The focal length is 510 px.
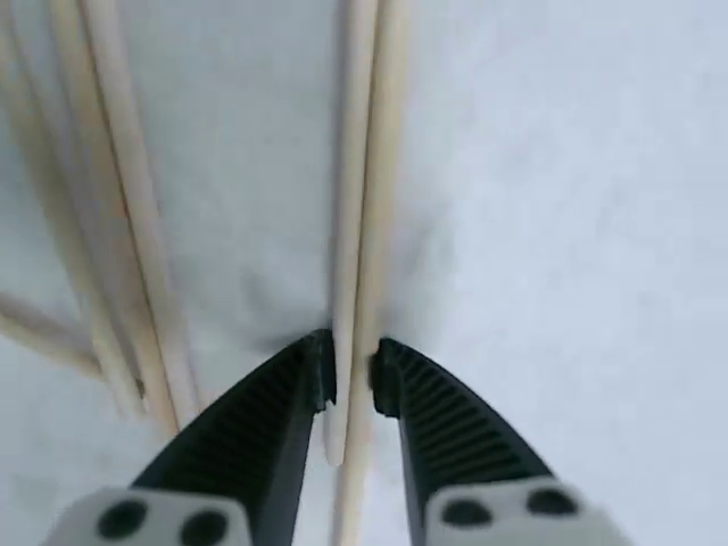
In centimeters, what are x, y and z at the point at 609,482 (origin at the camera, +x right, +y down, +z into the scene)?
(6.9, 6.2, 15.3)

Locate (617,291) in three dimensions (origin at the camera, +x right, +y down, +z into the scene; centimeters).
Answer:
(5.8, 0.4, 12.3)

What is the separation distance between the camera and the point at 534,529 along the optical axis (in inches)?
2.81

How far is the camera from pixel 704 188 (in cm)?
11.0

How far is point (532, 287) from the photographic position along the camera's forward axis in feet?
0.406

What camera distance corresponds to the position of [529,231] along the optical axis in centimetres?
11.7

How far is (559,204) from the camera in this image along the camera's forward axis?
0.373 feet

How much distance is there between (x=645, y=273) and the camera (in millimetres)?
121

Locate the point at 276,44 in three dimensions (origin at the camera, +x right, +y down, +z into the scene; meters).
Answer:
(-0.020, -0.045, 0.102)

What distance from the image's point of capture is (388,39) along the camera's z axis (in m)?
0.098

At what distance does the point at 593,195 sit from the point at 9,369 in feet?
0.534

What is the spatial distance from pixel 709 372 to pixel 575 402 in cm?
3.4

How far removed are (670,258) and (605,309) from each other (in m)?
0.018

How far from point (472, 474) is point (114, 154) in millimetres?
100

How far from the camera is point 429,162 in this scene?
0.362 ft

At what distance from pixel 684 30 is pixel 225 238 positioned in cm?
10.6

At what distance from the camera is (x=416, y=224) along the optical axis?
118 millimetres

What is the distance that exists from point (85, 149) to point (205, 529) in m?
0.084

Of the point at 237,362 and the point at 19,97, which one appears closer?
the point at 19,97
